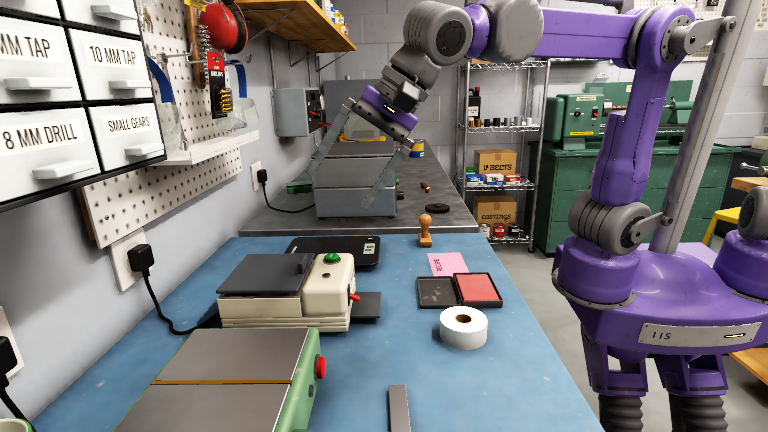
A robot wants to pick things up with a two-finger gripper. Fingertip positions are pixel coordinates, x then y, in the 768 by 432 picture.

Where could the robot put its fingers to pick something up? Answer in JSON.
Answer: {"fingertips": [[434, 328], [493, 334]]}

